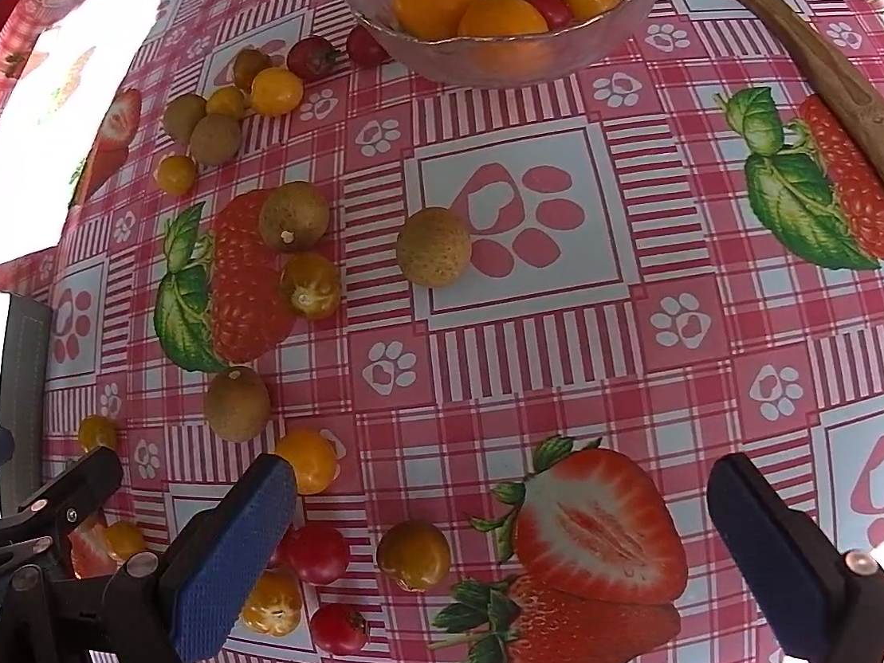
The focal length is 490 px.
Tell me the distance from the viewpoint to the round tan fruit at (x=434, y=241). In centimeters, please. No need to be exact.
The depth is 15 centimeters.
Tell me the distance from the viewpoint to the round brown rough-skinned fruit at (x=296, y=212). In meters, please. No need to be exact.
The camera is 0.16 meters from the round brown rough-skinned fruit at (x=296, y=212).
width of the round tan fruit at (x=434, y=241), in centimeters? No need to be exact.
Something like 2 centimeters.
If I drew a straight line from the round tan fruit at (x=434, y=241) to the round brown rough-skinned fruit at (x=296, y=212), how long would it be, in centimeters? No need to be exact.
That's roughly 5 centimeters.
